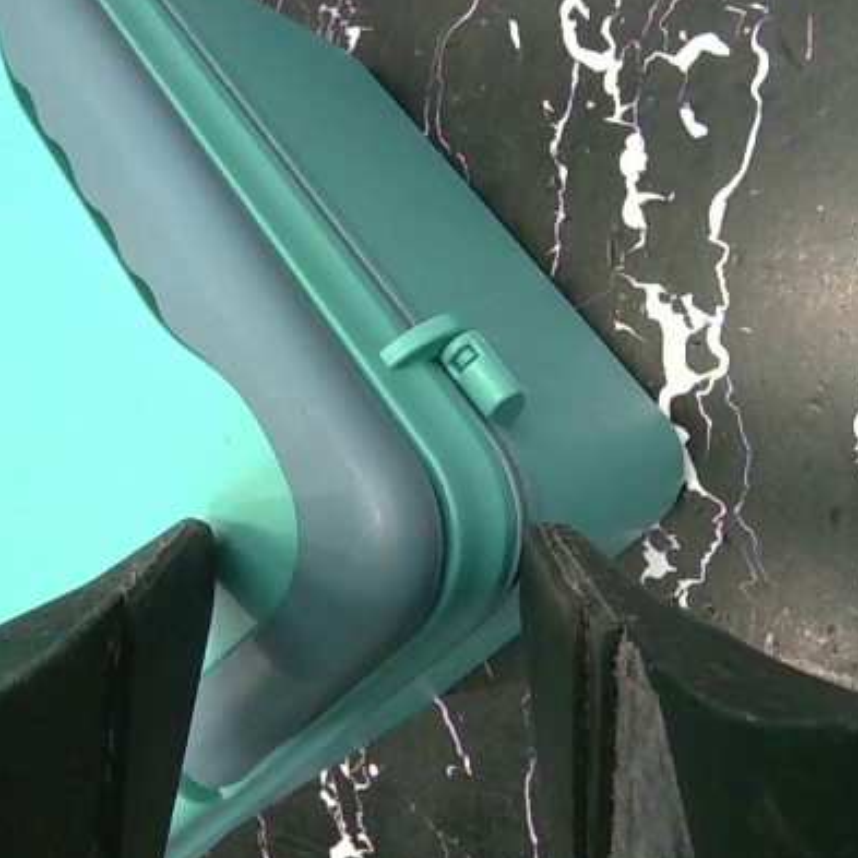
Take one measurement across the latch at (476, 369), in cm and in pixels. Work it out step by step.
Real span: about 2.3 cm
Endpoints: (404, 332), (524, 394)
Apparent span = sqrt((524 - 404)^2 + (394 - 332)^2) = 135 px
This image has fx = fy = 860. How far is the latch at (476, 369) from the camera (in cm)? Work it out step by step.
Depth = focal length * real span / apparent span = 860 * 2.3 / 135 = 14.7 cm
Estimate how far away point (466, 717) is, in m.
0.305
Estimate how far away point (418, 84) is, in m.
0.301
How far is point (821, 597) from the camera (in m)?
0.240
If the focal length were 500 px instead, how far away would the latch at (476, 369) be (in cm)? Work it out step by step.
Depth = focal length * real span / apparent span = 500 * 2.3 / 135 = 8.5 cm
